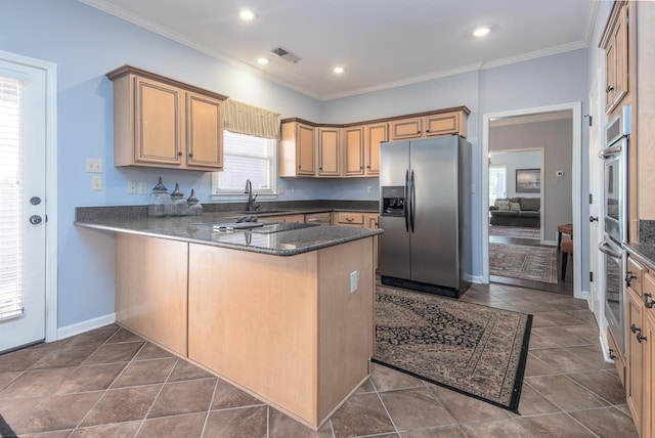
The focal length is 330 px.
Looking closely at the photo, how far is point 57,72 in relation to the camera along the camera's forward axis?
2488 mm

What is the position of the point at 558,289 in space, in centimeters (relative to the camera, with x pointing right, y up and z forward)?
(266, -81, 386)

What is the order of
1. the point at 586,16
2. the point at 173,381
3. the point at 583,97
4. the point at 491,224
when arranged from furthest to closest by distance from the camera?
the point at 491,224 > the point at 583,97 > the point at 586,16 > the point at 173,381

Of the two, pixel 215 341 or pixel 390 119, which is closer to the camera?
pixel 215 341

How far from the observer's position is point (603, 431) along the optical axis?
153cm

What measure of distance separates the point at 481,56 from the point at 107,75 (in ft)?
12.4

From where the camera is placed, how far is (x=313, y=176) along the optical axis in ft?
15.7

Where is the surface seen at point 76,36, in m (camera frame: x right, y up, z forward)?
(-1.95, 1.42, 2.59)

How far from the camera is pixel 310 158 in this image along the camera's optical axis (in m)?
4.75

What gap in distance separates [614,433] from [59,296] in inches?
139

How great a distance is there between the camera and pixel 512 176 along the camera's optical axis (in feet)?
36.4

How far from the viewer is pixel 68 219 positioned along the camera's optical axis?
8.45 feet

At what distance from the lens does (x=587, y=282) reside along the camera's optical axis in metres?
3.51

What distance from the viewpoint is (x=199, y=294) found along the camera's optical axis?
2.06m

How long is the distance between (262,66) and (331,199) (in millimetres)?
2214

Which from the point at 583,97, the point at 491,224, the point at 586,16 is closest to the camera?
the point at 586,16

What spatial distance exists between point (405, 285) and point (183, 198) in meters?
2.62

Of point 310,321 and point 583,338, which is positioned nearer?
point 310,321

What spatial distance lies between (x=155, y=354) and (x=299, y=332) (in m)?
1.32

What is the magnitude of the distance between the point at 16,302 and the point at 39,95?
1.48m

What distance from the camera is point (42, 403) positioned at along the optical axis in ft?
5.77

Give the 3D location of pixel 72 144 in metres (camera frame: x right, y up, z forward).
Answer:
(-1.96, 0.57, 2.57)
